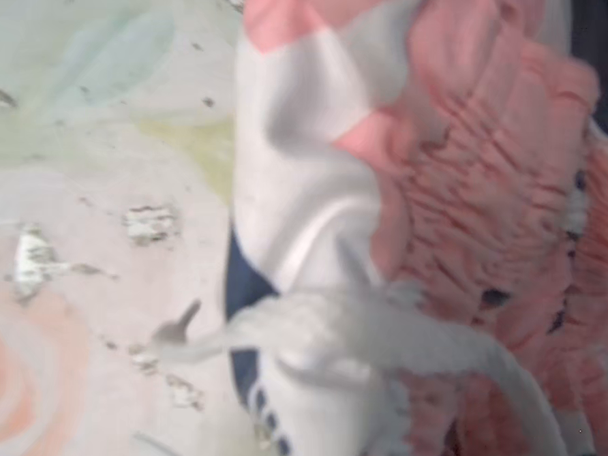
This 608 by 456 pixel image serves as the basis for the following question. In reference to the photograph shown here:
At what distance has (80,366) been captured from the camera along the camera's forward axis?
0.11 m

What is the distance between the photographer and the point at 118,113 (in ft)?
0.40

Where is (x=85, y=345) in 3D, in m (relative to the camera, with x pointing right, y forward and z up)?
(-0.047, 0.113, -0.023)

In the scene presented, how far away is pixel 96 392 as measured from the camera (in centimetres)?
11.2

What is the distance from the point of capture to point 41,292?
0.11 m

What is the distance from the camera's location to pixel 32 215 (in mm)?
116

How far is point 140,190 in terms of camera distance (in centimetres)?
11.9

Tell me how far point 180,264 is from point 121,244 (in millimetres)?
14

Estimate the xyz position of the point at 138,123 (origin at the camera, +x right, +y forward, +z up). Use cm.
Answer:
(-4.1, 12.1, 2.5)

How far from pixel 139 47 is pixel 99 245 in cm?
4.8

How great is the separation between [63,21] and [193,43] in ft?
0.10

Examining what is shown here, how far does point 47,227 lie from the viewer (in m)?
0.12

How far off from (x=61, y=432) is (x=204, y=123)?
0.07 metres

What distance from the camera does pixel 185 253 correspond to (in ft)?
0.39

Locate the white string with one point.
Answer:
(350, 330)
